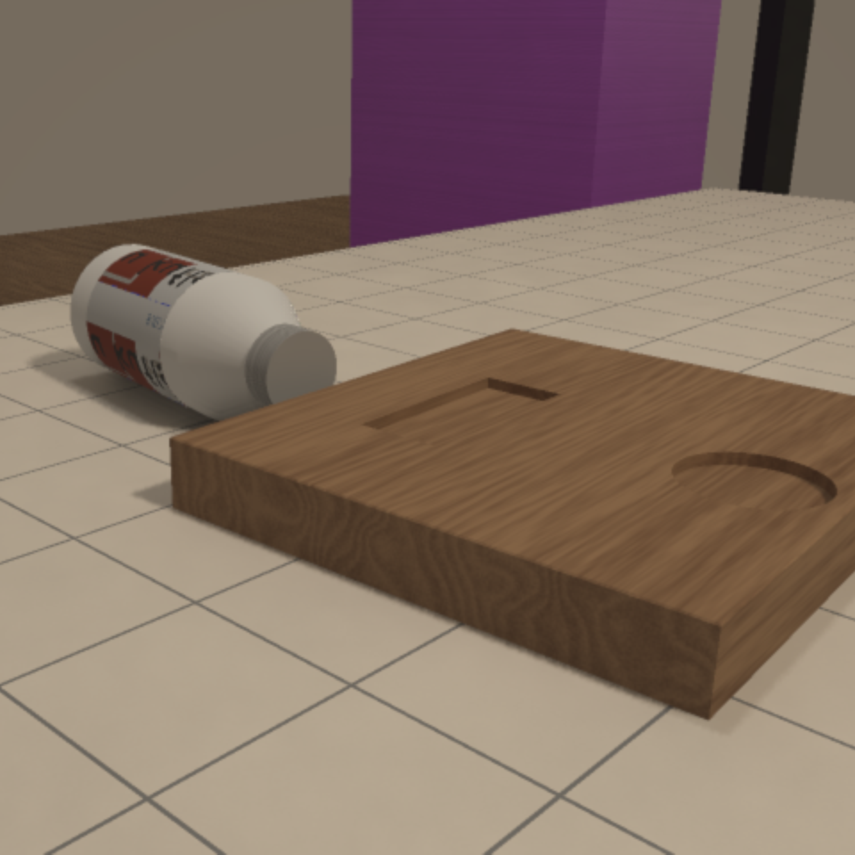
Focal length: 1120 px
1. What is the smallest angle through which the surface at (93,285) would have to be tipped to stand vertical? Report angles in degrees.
~33 deg.
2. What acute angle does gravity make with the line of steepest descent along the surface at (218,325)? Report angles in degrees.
~35 deg.
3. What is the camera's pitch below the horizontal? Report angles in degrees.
~19 deg.
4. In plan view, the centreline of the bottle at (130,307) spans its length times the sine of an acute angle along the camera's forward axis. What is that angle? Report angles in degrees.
~48 deg.
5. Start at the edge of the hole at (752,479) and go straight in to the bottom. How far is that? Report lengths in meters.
~0.004 m.
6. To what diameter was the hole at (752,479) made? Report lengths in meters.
~0.043 m.
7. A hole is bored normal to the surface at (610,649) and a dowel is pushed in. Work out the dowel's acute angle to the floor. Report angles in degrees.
~0 deg.
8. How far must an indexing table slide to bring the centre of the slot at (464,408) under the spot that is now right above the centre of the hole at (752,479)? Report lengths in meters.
~0.095 m.
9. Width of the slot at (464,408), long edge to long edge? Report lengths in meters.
~0.029 m.
